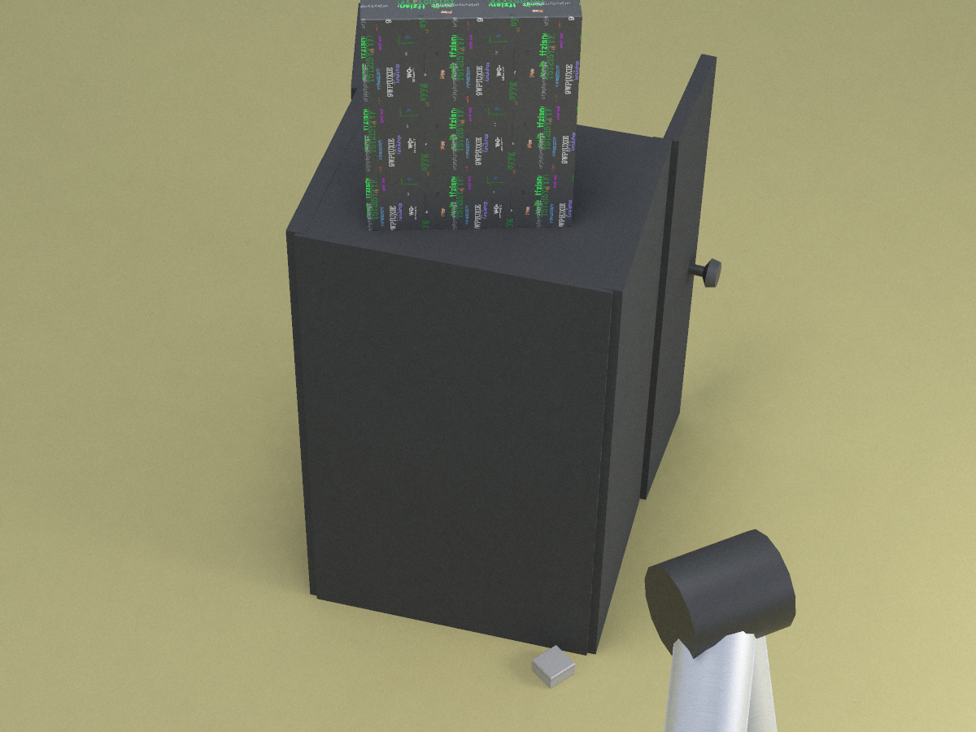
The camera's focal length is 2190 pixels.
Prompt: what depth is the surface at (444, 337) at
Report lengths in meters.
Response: The picture puts the surface at (444, 337) at a depth of 1.75m.

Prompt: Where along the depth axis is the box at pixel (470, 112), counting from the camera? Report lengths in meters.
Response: The box at pixel (470, 112) appears at a camera distance of 1.65m.

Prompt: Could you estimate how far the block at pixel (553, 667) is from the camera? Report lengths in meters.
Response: The block at pixel (553, 667) is at a depth of 1.95m.

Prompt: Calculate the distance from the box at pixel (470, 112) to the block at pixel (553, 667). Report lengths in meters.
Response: The box at pixel (470, 112) and the block at pixel (553, 667) are 0.56m apart.

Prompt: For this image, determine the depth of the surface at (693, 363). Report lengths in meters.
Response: In this image, the depth of the surface at (693, 363) is roughly 2.26m.

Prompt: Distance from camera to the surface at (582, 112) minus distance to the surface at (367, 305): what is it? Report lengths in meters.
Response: The distance from the camera to the surface at (582, 112) exceeds that to the surface at (367, 305) by 0.81m.

